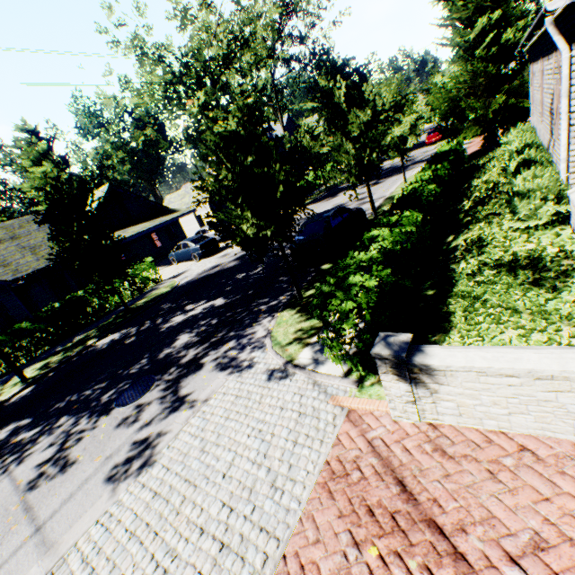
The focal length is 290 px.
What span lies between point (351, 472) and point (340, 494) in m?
0.32

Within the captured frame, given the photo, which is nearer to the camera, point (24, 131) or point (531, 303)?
point (531, 303)

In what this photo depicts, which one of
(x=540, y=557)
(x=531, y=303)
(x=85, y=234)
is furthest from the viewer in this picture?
(x=85, y=234)

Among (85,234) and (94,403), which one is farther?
(85,234)

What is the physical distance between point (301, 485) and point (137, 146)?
3507 inches

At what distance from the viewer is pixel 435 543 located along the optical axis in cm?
289

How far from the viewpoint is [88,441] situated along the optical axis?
21.9 ft

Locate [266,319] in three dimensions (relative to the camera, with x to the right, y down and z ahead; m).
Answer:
(-0.67, 1.01, 9.08)

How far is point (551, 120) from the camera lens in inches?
306

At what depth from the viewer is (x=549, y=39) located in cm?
735

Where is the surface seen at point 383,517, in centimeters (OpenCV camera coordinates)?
(110, 264, 330)

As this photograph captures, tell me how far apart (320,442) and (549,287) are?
4.76 meters

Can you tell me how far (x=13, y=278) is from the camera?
2058 cm

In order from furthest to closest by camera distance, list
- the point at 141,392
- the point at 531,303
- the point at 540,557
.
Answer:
1. the point at 141,392
2. the point at 531,303
3. the point at 540,557

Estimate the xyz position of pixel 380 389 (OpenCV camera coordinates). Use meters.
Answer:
(1.62, 1.78, 5.02)

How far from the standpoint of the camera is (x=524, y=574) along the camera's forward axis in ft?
8.00

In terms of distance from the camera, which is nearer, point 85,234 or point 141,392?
point 141,392

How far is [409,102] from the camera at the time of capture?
1638 centimetres

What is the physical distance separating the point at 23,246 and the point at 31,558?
85.2 ft

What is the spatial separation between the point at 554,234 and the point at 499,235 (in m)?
1.14

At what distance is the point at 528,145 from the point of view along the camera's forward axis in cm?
889

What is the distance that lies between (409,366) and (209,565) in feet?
11.6

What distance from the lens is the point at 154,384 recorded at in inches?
312
